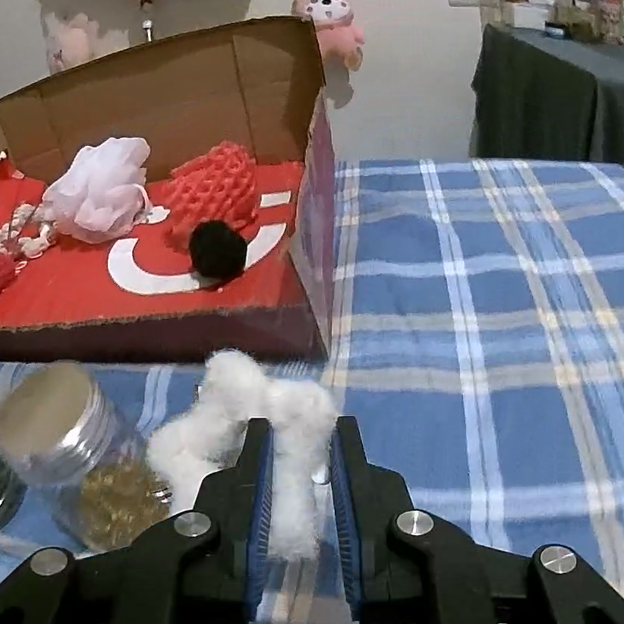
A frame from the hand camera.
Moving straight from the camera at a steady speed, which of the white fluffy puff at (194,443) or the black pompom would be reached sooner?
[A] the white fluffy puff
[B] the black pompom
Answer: [A]
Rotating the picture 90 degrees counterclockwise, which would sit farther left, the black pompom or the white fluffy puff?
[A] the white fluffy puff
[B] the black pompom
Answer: [B]
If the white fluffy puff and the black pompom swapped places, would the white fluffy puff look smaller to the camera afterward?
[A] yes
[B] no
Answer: [A]
